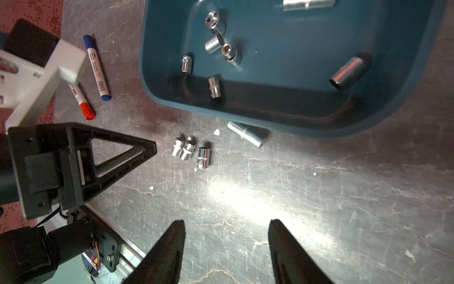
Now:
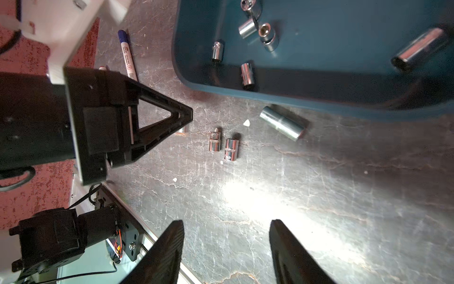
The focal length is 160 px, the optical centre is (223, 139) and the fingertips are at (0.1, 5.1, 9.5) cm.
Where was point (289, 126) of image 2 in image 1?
[252, 136]
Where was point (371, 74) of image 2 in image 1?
[315, 91]
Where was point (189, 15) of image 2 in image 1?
[156, 31]
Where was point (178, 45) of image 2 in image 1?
[145, 59]
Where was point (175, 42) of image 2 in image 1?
[142, 55]
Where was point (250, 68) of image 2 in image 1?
[217, 82]
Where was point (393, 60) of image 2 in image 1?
[330, 81]
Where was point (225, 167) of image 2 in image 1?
[198, 173]
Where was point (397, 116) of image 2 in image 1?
[333, 133]
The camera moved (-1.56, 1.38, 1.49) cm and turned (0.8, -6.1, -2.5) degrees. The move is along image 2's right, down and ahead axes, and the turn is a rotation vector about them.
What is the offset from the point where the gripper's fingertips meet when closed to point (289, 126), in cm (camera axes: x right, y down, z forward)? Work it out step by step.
In image 1: (252, 136)
Lens distortion: small
Without the rotation = (252, 136) rotated by (-0.8, 6.1, 2.5) degrees = (270, 140)
Parallax in x = 270 - 289 = -19 px
Pixels from centre = 270 - 223 = 47 px
Depth = (focal length · move right - pixels from centre · move ahead) / parallax = (160 · (-1.56) - 47 · 1.49) / (-19) = (-249.6 - 70.03) / (-19) = -319.63 / (-19) = 16.8 cm
Right of the camera = (x - centre x) · depth / focal length = (289 - 223) · 16.8 / 160 = 6.9 cm
Down from the camera = (y - centre y) · depth / focal length = (126 - 139) · 16.8 / 160 = -1.4 cm
From the fingertips = (right, down, depth) - fingertips = (6.9, -1.4, 16.8) - (0.1, 5.1, 9.5) = (6.8, -6.5, 7.3) cm
Between the fingers? no
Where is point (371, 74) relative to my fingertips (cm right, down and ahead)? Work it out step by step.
In image 1: (315, 91)
Lens distortion: small
Without the rotation = (315, 91) rotated by (-0.8, 6.1, 2.5) degrees = (341, 95)
Parallax in x = 341 - 371 = -30 px
Pixels from centre = 341 - 223 = 118 px
Depth = (focal length · move right - pixels from centre · move ahead) / parallax = (160 · (-1.56) - 118 · 1.49) / (-30) = (-249.6 - 175.82) / (-30) = -425.42 / (-30) = 14.2 cm
Right of the camera ≈ 13.2 cm
Down from the camera ≈ -5.4 cm
From the fingertips = (right, down, depth) - fingertips = (13.2, -5.4, 14.2) - (0.1, 5.1, 9.5) = (13.1, -10.5, 4.7) cm
Between the fingers? no
